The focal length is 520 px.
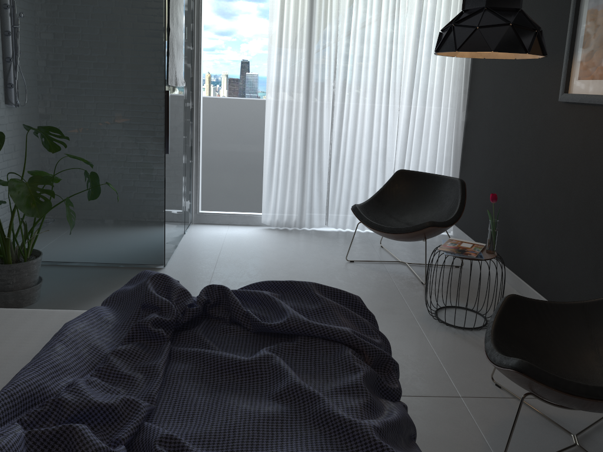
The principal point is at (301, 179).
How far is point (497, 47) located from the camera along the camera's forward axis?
103 inches

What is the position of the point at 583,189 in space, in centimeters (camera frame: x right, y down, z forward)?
(159, 6, 294)

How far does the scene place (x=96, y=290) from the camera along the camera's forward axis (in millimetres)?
3326

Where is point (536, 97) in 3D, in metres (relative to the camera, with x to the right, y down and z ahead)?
(1.59, -0.55, 3.51)

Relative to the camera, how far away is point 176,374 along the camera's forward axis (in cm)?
151

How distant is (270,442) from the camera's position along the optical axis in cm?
124

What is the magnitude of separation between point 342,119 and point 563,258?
7.34ft

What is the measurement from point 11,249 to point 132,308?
5.37 ft

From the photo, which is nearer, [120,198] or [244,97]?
[120,198]

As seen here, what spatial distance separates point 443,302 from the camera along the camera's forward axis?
11.0 ft

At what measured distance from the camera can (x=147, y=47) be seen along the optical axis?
3.48 m

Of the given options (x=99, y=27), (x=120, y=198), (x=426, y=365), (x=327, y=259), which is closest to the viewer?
(x=426, y=365)

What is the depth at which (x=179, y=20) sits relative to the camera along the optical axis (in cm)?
392

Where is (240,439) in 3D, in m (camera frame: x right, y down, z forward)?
(-0.15, 0.62, 1.25)

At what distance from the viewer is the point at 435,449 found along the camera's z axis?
6.60ft

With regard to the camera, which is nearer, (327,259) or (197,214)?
(327,259)

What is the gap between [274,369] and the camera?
4.84 ft

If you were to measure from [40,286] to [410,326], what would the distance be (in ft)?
7.27

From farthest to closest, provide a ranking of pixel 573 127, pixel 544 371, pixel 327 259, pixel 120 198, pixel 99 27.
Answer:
1. pixel 327 259
2. pixel 120 198
3. pixel 99 27
4. pixel 573 127
5. pixel 544 371

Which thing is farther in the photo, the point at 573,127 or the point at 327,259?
the point at 327,259

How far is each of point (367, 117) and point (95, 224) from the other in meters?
2.51

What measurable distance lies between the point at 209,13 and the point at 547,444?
405 cm

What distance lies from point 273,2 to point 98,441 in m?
4.03
